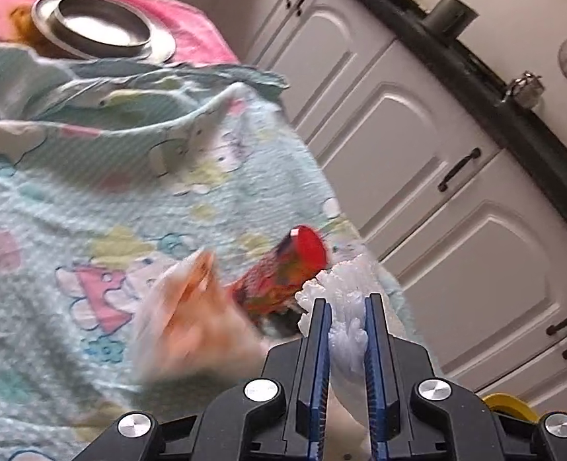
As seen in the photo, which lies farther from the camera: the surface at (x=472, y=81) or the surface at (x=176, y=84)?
Measured from the camera, the farther of the surface at (x=472, y=81) and the surface at (x=176, y=84) is the surface at (x=472, y=81).
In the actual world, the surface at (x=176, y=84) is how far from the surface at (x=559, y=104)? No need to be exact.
In the real scene, the surface at (x=176, y=84) and the surface at (x=559, y=104) are separated by 1236 millimeters, point to point.
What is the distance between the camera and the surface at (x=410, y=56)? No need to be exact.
Looking through the camera, the surface at (x=410, y=56) is about 880 millimeters away.
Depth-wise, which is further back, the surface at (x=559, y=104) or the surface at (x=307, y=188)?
Between the surface at (x=307, y=188) and the surface at (x=559, y=104), the one that lies farther from the camera is the surface at (x=559, y=104).
